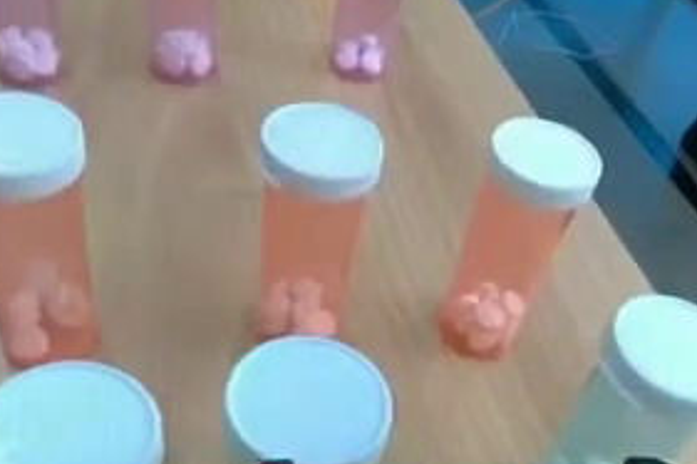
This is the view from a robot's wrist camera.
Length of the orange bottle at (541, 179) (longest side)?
6.5 centimetres.

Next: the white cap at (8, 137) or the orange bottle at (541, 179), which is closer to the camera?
The white cap.

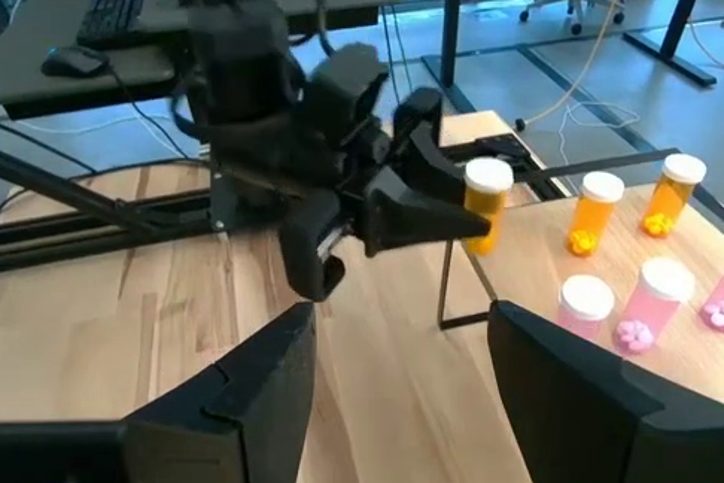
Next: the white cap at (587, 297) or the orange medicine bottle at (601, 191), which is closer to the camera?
The white cap.

